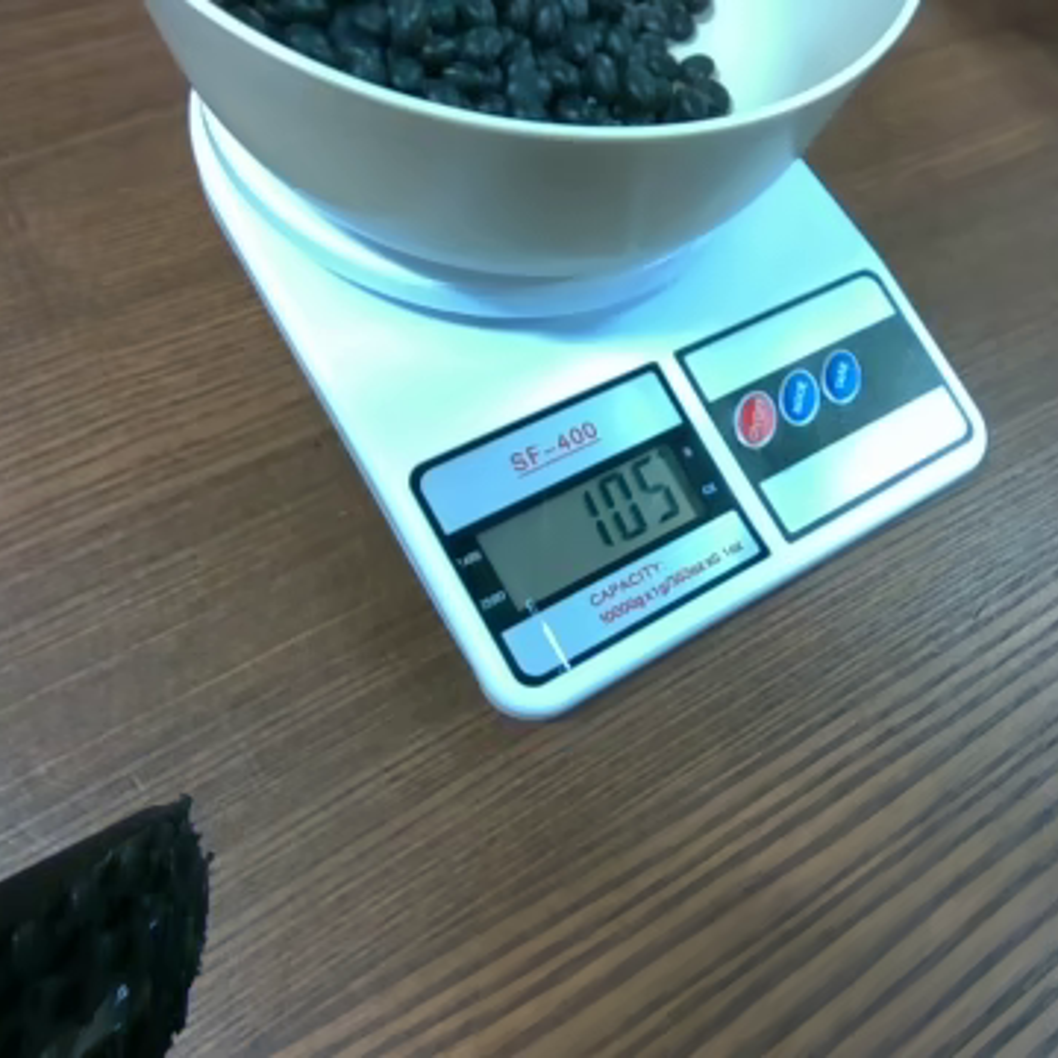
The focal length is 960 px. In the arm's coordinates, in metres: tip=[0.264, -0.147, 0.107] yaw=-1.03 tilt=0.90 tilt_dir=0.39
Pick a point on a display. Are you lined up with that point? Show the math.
Display: at (592, 527)
Going straight down, the gripper lands at: (552, 918)
Offset right in the picture ≈ 0.002 m
Offset up in the picture ≈ 0.083 m
Picture right, in the arm's axes = (cos(yaw), sin(yaw)) = (cos(-1.03), sin(-1.03)) = (0.515, -0.857)
Picture up, in the arm's axes = (-sin(yaw), cos(yaw)) = (0.857, 0.515)
Move = offset right × picture right + offset up × picture up = 0.002 × (0.515, -0.857) + 0.083 × (0.857, 0.515) = (0.072, 0.041) m
New position = tip + move = (0.264, -0.147) + (0.072, 0.041) = (0.336, -0.106) m
Distance to move = √(0.072² + 0.041²) = 0.083 m
Lined up (within 0.02 m)? 0.083 ≥ 0.02, so no
